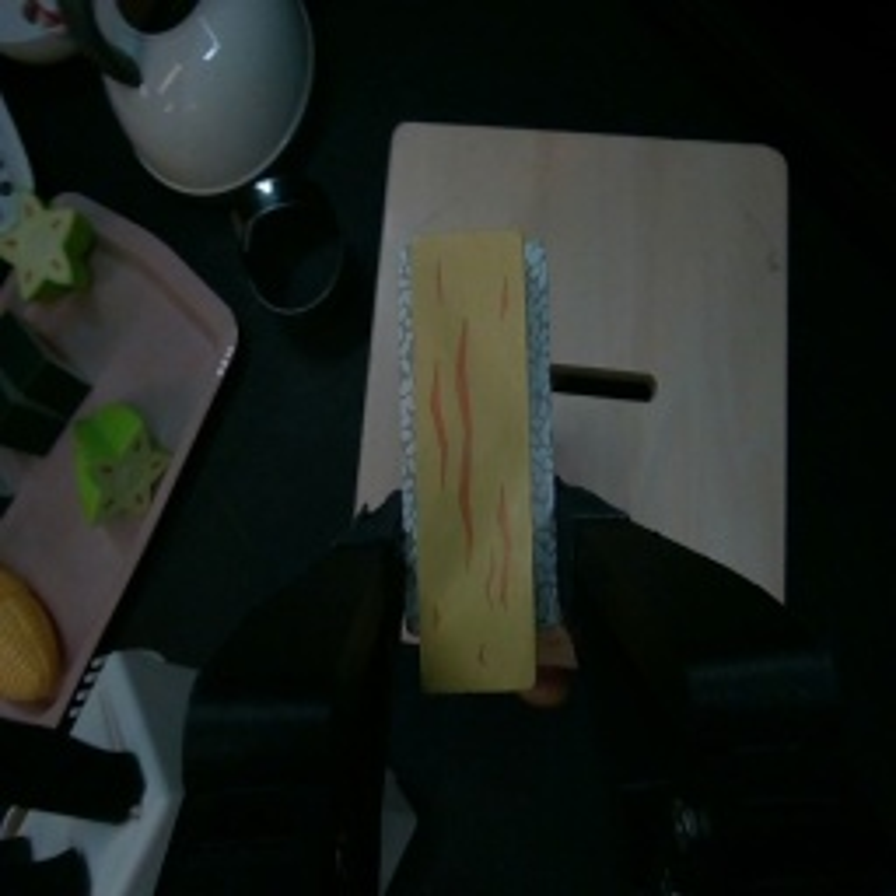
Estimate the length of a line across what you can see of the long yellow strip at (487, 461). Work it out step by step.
Real size ≈ 2.1 cm
Endpoints: (418, 463), (526, 460)
Apparent size = √((526 - 418)² + (463 - 460)²) = 108 px
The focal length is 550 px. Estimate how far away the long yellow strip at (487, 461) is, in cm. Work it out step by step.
Depth = focal length × real size / apparent size = 550 × 2.1 / 108 = 10.7 cm
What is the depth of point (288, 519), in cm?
35.4
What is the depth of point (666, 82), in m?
0.378
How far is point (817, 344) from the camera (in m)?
0.341
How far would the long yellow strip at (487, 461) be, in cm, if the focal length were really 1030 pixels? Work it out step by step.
Depth = focal length × real size / apparent size = 1030 × 2.1 / 108 = 20.0 cm
